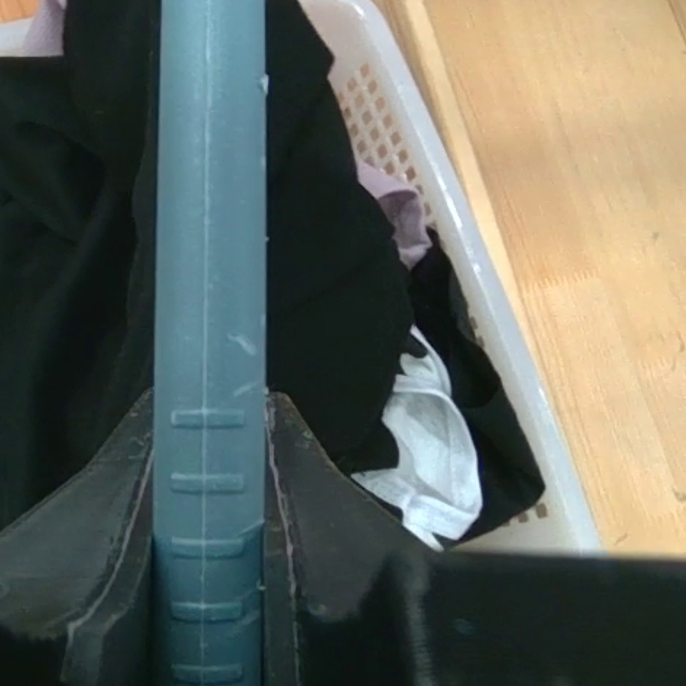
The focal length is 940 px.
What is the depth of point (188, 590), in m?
0.098
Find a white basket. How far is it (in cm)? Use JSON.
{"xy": [430, 194], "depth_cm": 47.1}
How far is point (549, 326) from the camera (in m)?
0.559
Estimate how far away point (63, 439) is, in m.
0.364
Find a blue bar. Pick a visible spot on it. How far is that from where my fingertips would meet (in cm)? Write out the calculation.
Where the fingertips would meet: pixel (207, 406), depth ~ 14.9 cm
Blue bar: pixel (207, 107), depth ~ 10.6 cm
Forward = object depth - fingertip depth = 10.6 - 14.9 = -4.3 cm
Right of the fingertips ~ 0.0 cm
Down from the fingertips ~ -3.9 cm
Total distance = sqrt(forward**2 + right**2 + down**2) = sqrt((-4.3)**2 + 0.0**2 + (-3.9)**2) = 5.8 cm
